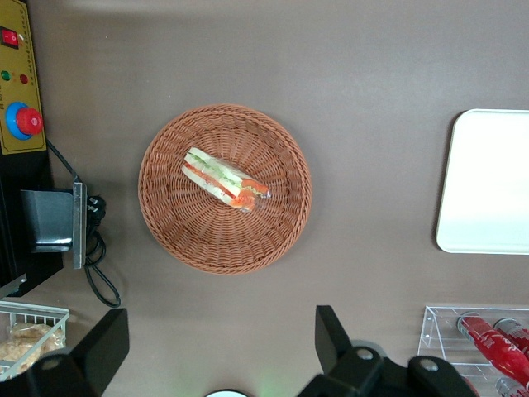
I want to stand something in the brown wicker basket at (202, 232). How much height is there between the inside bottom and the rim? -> 45 mm
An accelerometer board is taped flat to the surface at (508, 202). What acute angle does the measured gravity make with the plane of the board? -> 90 deg
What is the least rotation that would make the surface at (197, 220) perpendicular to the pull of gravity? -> 2 deg
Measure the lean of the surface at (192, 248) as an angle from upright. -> 35 deg
